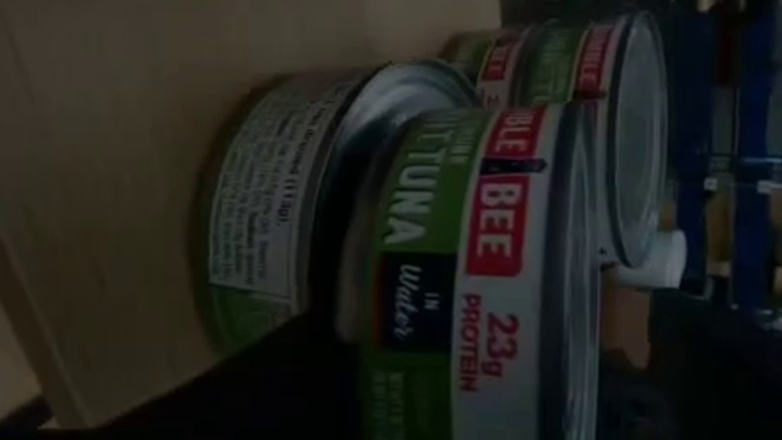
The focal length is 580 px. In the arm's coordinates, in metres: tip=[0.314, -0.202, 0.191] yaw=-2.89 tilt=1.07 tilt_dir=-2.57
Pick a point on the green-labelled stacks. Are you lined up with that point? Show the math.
Green-labelled stacks: at (484, 297)
Spot straight below the gripper: (281, 277)
Gap right in the image: about -0.028 m, ignoring height (the point only appears right of the landing spot because of the viewpoint)
Gap up in the image: about 0.008 m, ignoring height (the point only appears below the landing spot because of the viewpoint)
Image right, in the arm's axes = (cos(yaw), sin(yaw)) = (cos(-2.89), sin(-2.89)) = (-0.969, -0.249)
Image up, in the arm's axes = (-sin(yaw), cos(yaw)) = (0.249, -0.969)
Move = gap right * image right + gap up * image up = -0.028 * (-0.969, -0.249) + 0.008 * (0.249, -0.969) = (0.029, -0.001) m
Goal = tip + move = (0.314, -0.202) + (0.029, -0.001) = (0.343, -0.203) m
Distance to move = sqrt(0.029^2 + (-0.001)^2) = 0.029 m
Lined up (within 0.02 m)? 0.029 >= 0.02, so no
